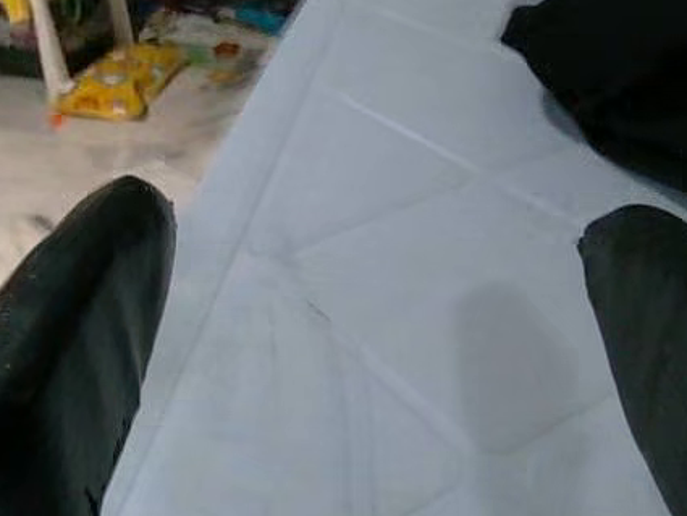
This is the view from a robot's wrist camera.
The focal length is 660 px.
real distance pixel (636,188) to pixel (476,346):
13.4 cm
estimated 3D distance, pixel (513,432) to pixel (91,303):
16.0 cm
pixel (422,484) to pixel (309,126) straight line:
17.3 cm
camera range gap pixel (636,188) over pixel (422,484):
11.7 cm
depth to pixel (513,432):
20.2 cm
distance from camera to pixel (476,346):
22.9 cm
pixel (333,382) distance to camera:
21.6 cm
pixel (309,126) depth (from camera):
30.5 cm
